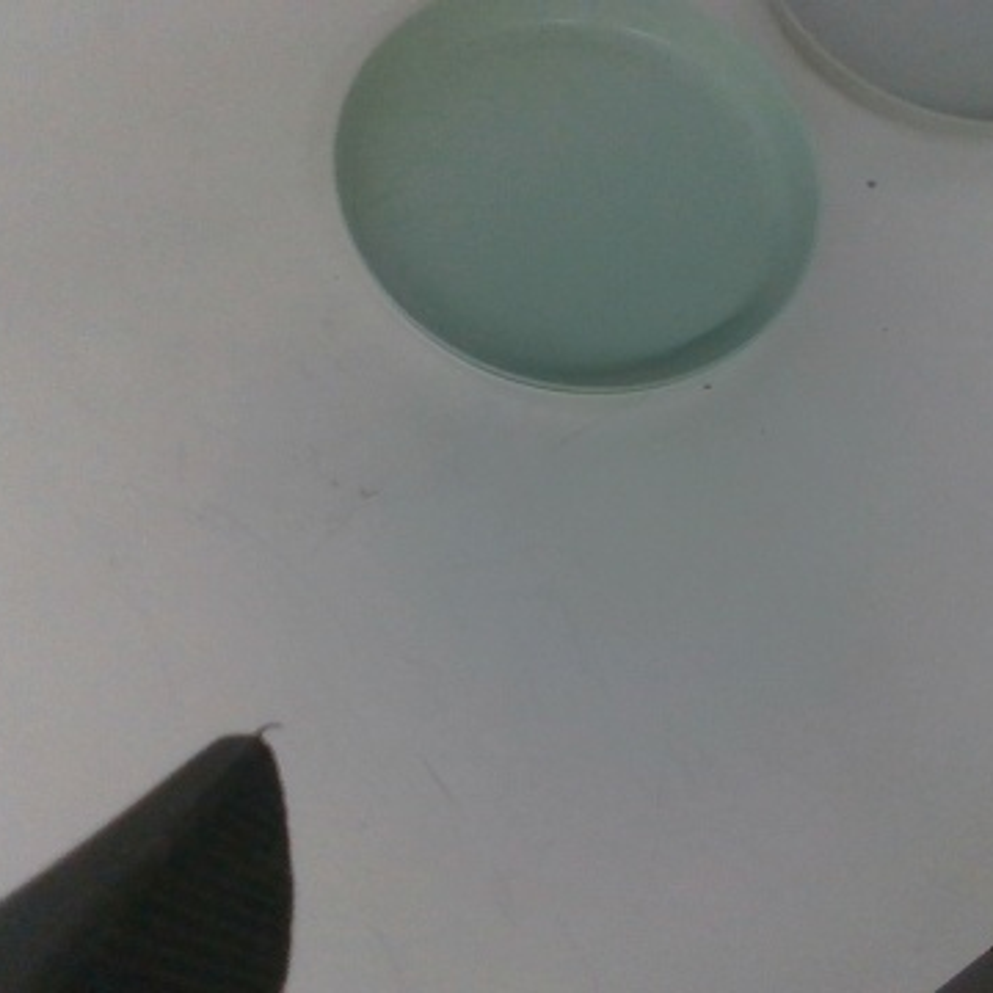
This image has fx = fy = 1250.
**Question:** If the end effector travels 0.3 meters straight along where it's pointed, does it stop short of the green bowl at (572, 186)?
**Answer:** yes

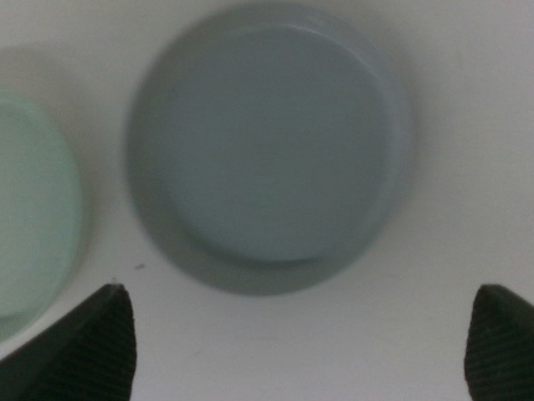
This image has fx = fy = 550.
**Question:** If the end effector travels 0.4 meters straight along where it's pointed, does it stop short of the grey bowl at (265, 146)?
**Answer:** no

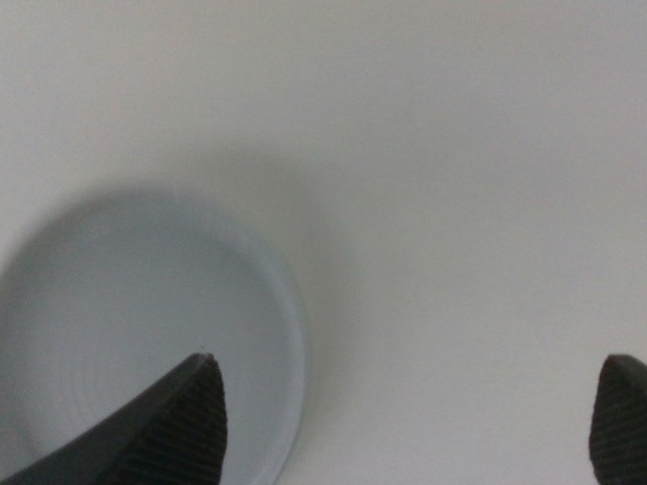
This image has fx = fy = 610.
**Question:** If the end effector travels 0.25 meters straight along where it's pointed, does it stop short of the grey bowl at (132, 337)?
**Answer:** no

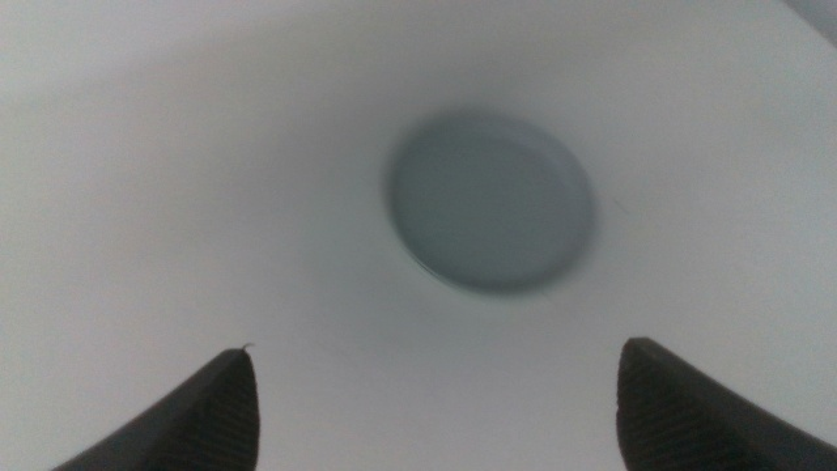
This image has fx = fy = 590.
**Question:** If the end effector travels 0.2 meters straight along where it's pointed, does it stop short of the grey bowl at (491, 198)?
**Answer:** yes

